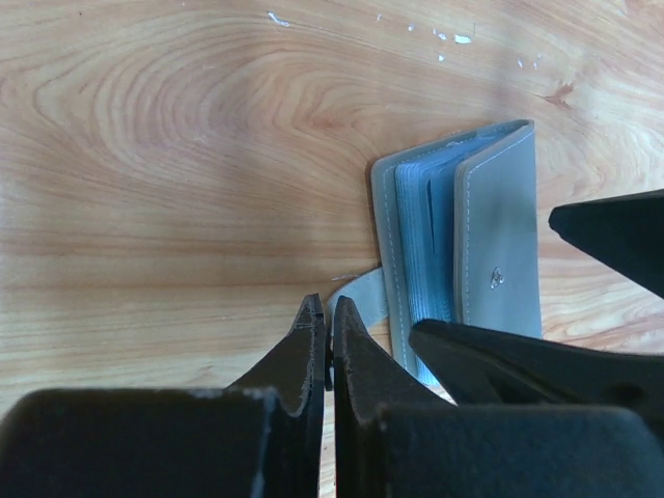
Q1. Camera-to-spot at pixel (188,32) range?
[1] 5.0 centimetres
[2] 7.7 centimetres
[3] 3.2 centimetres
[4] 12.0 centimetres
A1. 4

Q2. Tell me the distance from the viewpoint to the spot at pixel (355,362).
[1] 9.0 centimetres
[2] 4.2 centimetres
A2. 1

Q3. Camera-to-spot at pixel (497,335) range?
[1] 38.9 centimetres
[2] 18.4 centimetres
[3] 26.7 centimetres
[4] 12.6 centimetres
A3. 4

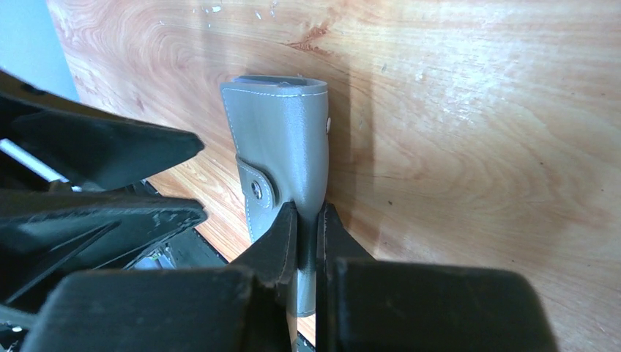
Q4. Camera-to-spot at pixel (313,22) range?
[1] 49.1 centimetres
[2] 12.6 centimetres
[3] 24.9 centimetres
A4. 2

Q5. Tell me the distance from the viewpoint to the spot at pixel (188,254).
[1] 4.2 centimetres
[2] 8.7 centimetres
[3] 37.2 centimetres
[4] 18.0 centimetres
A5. 3

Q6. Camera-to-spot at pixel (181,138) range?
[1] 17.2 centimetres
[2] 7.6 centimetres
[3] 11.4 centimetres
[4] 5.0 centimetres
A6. 1

